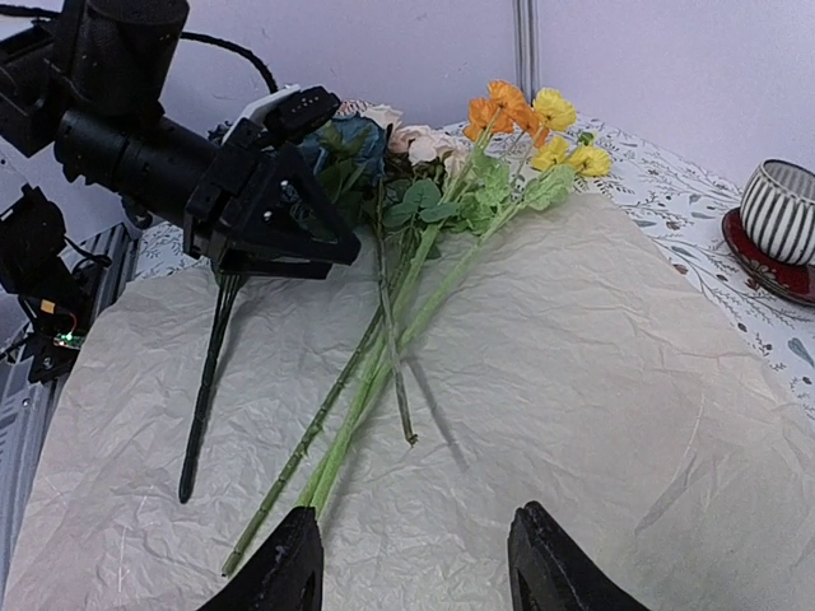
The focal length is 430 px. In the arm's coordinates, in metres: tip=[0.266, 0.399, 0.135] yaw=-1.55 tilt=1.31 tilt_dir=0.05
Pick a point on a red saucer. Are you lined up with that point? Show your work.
Red saucer: at (762, 267)
Spot straight below the gripper: (446, 605)
Error right in the picture ≈ 0.308 m
Error up in the picture ≈ 0.212 m
Picture right, in the arm's axes = (cos(yaw), sin(yaw)) = (cos(-1.55), sin(-1.55)) = (0.021, -1.000)
Picture up, in the arm's axes = (-sin(yaw), cos(yaw)) = (1.000, 0.021)
Move = error right × picture right + error up × picture up = 0.308 × (0.021, -1.000) + 0.212 × (1.000, 0.021) = (0.218, -0.304) m
Goal = tip + move = (0.266, 0.399) + (0.218, -0.304) = (0.484, 0.095) m
Distance to move = √(0.218² + (-0.304)²) = 0.374 m
Lined up (within 0.02 m)? 0.374 ≥ 0.02, so no
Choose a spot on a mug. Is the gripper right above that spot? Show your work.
Mug: at (779, 194)
Spot straight below the gripper: (446, 605)
Error right in the picture ≈ 0.315 m
Error up in the picture ≈ 0.226 m
Picture right, in the arm's axes = (cos(yaw), sin(yaw)) = (cos(-1.55), sin(-1.55)) = (0.021, -1.000)
Picture up, in the arm's axes = (-sin(yaw), cos(yaw)) = (1.000, 0.021)
Move = error right × picture right + error up × picture up = 0.315 × (0.021, -1.000) + 0.226 × (1.000, 0.021) = (0.233, -0.310) m
Goal = tip + move = (0.266, 0.399) + (0.233, -0.310) = (0.499, 0.089) m
Distance to move = √(0.233² + (-0.310)²) = 0.388 m
Lined up (within 0.02 m)? 0.388 ≥ 0.02, so no
